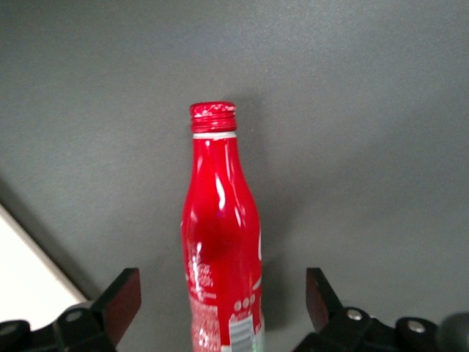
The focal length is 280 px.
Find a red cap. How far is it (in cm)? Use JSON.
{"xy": [212, 116], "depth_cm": 15.7}
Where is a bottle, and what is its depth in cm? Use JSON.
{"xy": [220, 226], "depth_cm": 16.1}
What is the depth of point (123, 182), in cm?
20.8
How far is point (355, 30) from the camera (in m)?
0.187
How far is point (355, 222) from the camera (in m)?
0.210
